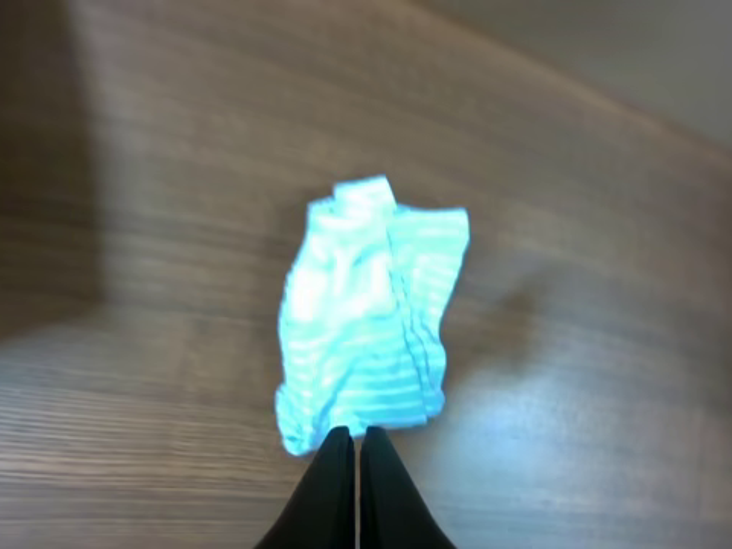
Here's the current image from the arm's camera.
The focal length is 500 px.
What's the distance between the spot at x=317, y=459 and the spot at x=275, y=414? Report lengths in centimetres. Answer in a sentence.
distance from the spot at x=317, y=459 to the spot at x=275, y=414 is roughly 25.3 centimeters
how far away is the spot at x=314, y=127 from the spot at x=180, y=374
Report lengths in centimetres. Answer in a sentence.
The straight-line distance between the spot at x=180, y=374 and the spot at x=314, y=127 is 19.1 centimeters.
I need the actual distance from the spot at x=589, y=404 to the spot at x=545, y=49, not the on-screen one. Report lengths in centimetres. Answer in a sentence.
The Euclidean distance from the spot at x=589, y=404 to the spot at x=545, y=49 measures 31.1 centimeters.
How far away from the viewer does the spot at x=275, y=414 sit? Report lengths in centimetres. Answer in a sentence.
The spot at x=275, y=414 has a depth from the camera of 31.8 centimeters.
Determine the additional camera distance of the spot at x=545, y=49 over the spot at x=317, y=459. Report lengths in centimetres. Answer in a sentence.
Compared with the spot at x=317, y=459, the spot at x=545, y=49 is farther from the lens by 35.6 centimeters.
